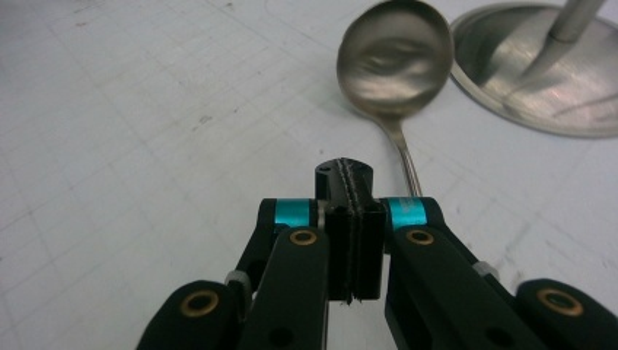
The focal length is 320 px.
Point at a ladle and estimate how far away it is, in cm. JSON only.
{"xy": [395, 48], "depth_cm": 18.1}
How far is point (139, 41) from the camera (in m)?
0.27
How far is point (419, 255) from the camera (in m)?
0.06
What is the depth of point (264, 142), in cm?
19.9
